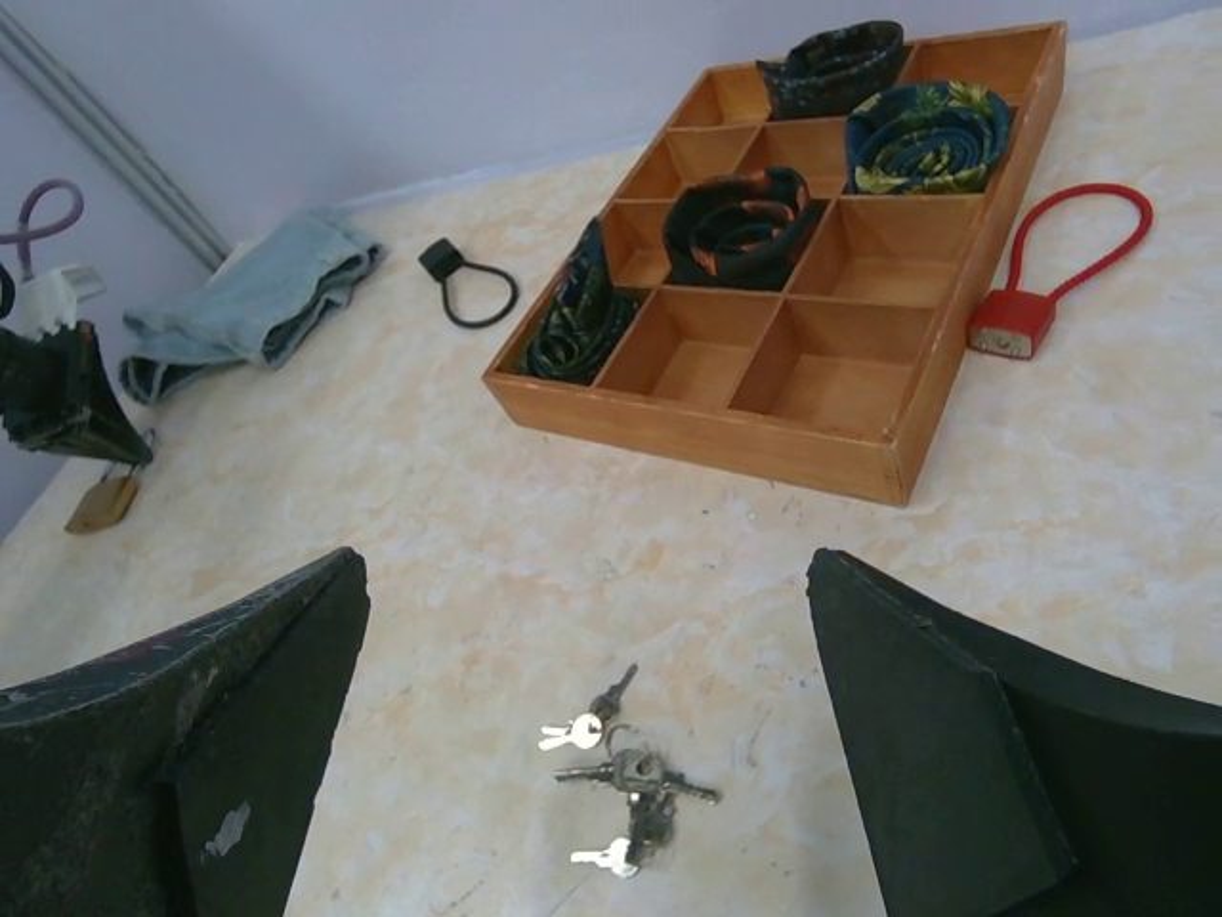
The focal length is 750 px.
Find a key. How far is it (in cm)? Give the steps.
Location: (583, 734)
Endpoints: (538, 746), (601, 727)
Span in pixels = √((601 - 538)² + (746 - 727)²) = 66 px
True span ≈ 3.3 cm
Depth = focal length · true span / span in pixels = 750 · 3.3 / 66 = 37.5 cm
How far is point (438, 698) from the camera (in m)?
0.398
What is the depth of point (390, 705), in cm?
40.8
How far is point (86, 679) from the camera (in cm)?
8.4
